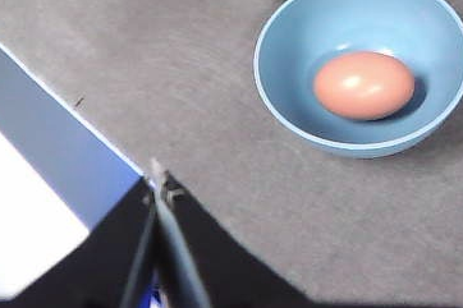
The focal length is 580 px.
the egg near (363,84) grip opening	0.042 m.
the egg near (363,84) depth from viewpoint	0.348 m.
